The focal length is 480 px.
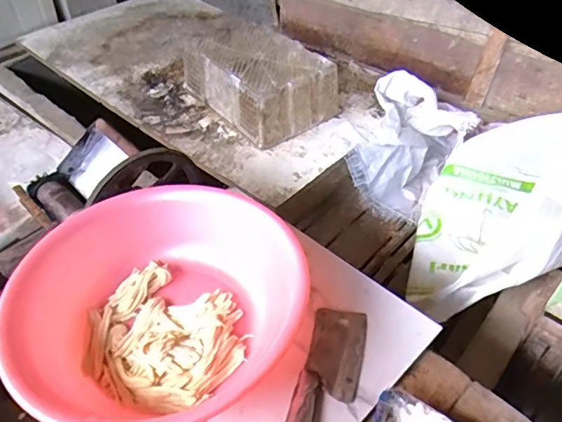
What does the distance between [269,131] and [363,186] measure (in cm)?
33.6

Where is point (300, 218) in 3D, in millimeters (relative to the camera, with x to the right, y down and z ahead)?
(59, 22, 1476)

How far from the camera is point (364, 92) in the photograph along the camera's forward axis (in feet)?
5.607

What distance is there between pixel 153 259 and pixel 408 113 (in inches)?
41.36

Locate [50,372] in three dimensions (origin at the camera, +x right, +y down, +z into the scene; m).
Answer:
(-0.350, 0.245, 0.737)

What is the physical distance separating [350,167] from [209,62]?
0.567 meters

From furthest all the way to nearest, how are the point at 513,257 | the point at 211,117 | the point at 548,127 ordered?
the point at 211,117 > the point at 548,127 > the point at 513,257

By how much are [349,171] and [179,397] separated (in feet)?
3.197

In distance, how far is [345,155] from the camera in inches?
57.83

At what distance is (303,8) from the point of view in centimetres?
195.7

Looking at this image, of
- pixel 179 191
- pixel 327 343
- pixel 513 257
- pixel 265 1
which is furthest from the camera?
pixel 265 1

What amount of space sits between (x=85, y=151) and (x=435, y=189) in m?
0.884

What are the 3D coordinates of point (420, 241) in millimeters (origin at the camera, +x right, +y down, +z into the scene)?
(350, 77, 1221)

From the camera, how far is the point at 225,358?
69.8 centimetres

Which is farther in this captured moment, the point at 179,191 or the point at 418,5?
the point at 418,5

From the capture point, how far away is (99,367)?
2.289 feet

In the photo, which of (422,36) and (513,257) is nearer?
(513,257)

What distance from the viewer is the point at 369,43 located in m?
1.865

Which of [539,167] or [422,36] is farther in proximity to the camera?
[422,36]

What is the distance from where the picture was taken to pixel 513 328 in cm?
100.4

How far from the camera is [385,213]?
4.934 ft

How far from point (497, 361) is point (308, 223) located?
2.134 feet

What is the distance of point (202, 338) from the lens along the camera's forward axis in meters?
0.724
